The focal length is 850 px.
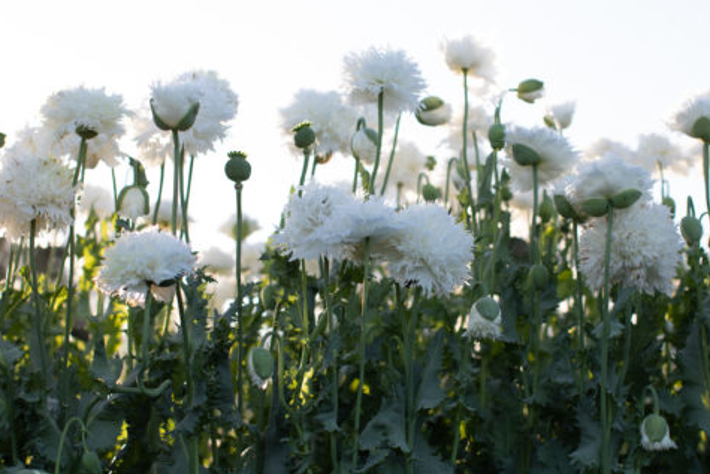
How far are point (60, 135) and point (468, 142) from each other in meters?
1.57

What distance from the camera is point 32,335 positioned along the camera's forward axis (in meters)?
2.18

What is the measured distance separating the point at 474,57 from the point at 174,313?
1293 millimetres

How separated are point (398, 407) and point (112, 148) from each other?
1017mm

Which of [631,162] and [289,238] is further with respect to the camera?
[631,162]

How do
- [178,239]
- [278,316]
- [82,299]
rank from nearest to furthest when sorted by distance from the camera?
[178,239]
[278,316]
[82,299]

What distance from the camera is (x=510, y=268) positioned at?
97.2 inches

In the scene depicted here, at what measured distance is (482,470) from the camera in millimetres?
2329

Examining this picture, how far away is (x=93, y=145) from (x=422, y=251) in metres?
0.98

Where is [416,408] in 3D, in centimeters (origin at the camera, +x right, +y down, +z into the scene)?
(15, 41, 203)

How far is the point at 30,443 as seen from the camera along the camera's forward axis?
1.89m

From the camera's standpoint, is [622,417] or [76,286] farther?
[76,286]

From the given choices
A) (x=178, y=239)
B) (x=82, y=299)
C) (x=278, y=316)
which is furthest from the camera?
(x=82, y=299)

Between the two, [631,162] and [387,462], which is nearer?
[387,462]

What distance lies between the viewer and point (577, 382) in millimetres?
2251

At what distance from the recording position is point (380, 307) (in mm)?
2434

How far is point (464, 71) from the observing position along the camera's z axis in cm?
289

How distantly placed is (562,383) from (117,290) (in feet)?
4.00

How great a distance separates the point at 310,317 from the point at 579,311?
2.27 feet

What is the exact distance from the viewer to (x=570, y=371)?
232 cm

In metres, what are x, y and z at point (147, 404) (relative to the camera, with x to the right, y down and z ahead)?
(-0.48, 0.39, 1.98)

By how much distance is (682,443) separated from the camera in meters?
2.31

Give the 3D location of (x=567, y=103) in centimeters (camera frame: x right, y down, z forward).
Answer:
(77, -48, 309)
